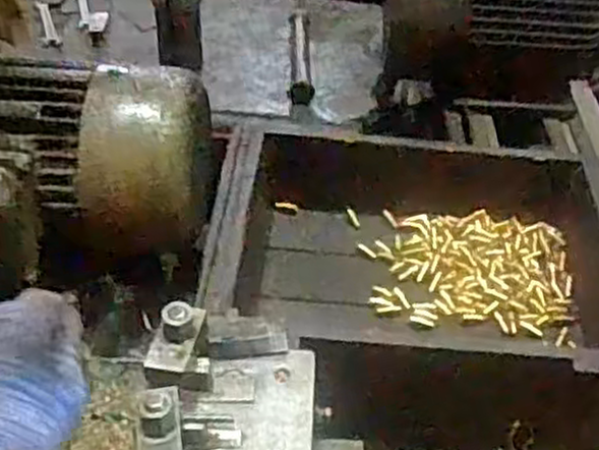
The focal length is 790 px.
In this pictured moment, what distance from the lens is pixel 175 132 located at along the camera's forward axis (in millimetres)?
678

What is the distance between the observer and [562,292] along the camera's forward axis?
83.4 cm

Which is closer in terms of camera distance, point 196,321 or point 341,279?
point 196,321

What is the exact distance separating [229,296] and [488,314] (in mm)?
284

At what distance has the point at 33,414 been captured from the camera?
36.4 cm

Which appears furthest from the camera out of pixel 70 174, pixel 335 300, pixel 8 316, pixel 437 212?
pixel 437 212

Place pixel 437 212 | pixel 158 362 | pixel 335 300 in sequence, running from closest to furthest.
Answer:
1. pixel 158 362
2. pixel 335 300
3. pixel 437 212

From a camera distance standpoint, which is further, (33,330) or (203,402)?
(203,402)

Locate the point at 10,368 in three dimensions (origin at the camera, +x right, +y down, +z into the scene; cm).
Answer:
(-12.8, 6.4, 36.1)

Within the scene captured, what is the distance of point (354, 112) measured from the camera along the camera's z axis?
94.3cm

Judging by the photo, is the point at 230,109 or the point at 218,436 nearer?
the point at 218,436

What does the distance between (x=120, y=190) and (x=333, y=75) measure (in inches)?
16.03

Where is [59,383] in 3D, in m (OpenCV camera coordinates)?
(-0.112, 0.074, 0.379)

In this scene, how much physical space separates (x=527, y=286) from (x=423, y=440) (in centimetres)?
20.7

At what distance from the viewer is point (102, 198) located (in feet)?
2.242

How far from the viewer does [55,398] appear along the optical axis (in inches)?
14.78

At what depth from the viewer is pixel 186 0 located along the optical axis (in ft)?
3.099

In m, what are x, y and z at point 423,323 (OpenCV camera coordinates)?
(0.127, 0.100, 0.797)

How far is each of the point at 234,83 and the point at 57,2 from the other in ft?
1.040

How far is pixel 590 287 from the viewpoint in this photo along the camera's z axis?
87.2 centimetres

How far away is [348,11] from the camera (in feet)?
3.707

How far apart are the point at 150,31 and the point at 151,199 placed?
0.409 m

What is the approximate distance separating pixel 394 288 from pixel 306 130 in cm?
22.0
